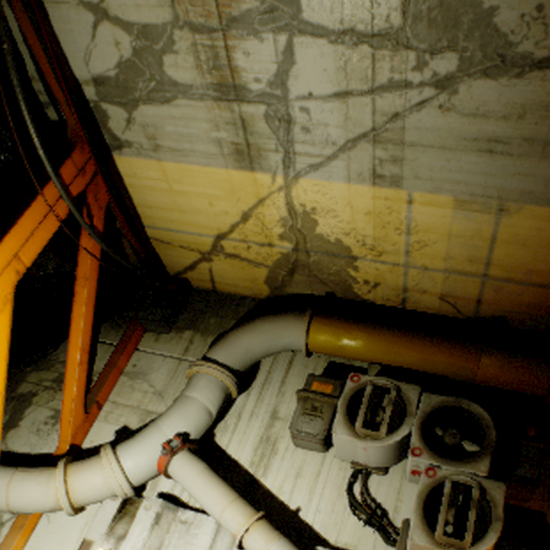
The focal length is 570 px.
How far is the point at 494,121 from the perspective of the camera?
494 cm

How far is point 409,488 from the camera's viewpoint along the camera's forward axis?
5.76 meters

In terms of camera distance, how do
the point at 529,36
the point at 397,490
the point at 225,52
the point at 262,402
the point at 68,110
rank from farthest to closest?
the point at 262,402
the point at 68,110
the point at 397,490
the point at 225,52
the point at 529,36

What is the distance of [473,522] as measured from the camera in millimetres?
4782

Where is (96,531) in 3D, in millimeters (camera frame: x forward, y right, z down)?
(5553, -1834, 2637)

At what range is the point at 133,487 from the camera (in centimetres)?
583

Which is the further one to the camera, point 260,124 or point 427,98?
point 260,124

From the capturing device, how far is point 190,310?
801 centimetres

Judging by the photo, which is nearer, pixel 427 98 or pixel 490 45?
pixel 490 45

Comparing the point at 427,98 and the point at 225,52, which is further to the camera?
the point at 225,52

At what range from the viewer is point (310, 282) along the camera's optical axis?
727cm

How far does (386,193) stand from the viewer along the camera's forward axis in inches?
231

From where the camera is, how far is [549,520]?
5.29 metres

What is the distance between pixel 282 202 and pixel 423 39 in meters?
2.29

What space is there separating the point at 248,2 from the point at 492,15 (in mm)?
1898

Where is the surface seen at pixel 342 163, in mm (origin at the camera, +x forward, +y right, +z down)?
(5799, 675, -1037)

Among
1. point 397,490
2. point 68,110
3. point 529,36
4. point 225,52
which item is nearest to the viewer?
point 529,36

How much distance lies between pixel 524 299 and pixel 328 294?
2378 mm

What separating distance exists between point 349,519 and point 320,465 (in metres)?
0.70

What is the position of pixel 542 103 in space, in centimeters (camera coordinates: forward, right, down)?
(469, 213, -132)

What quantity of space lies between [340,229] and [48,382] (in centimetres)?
430

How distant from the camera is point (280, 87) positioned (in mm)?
5457

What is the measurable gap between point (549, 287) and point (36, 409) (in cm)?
632
